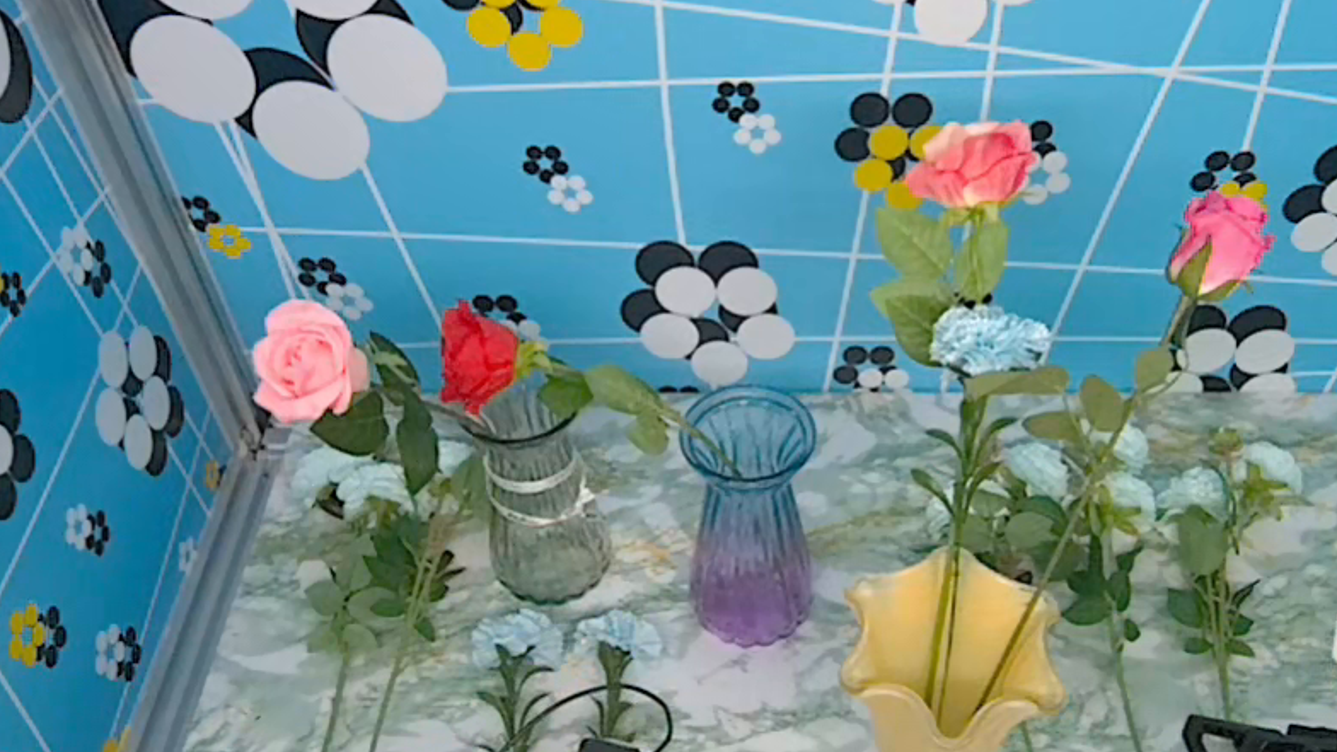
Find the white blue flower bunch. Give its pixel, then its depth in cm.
(1136, 728), 100.3 cm
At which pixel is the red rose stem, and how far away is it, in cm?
(481, 353), 84.7 cm
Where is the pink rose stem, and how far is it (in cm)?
(307, 367), 68.0 cm
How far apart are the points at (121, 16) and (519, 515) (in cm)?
48.0
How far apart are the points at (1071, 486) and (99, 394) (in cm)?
82.4
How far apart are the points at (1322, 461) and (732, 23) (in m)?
0.68
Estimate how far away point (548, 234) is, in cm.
110.9
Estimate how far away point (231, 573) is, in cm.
113.3
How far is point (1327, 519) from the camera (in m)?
1.15
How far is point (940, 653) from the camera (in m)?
0.87
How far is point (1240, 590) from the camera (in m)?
1.09
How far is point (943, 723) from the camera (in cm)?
75.5
